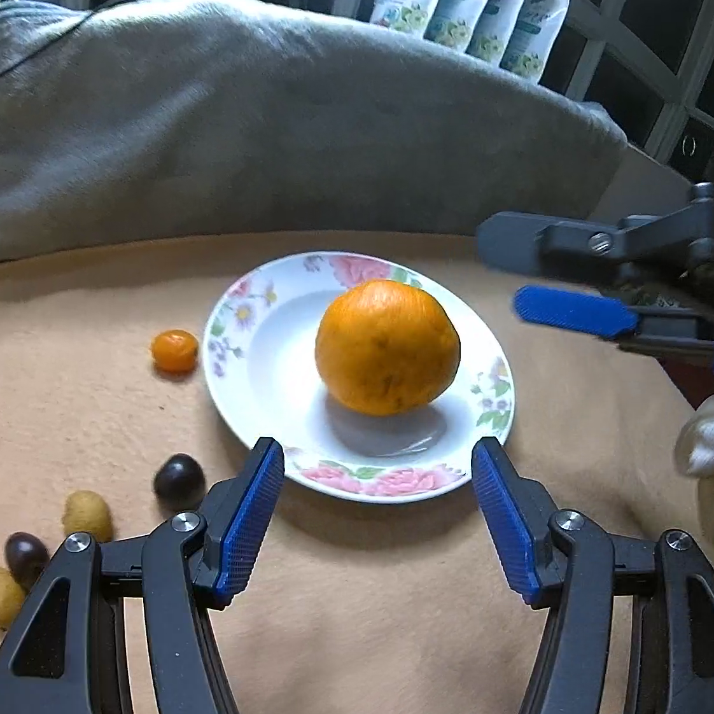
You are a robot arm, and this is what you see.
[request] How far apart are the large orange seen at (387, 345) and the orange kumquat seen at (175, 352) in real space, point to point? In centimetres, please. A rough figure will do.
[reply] ~12 centimetres.
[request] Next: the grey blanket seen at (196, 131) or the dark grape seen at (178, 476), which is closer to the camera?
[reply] The dark grape.
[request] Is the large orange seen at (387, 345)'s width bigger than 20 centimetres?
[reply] No.
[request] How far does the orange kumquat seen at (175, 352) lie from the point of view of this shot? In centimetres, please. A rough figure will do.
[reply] ~19 centimetres.
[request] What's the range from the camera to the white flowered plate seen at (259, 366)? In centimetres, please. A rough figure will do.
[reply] ~21 centimetres.
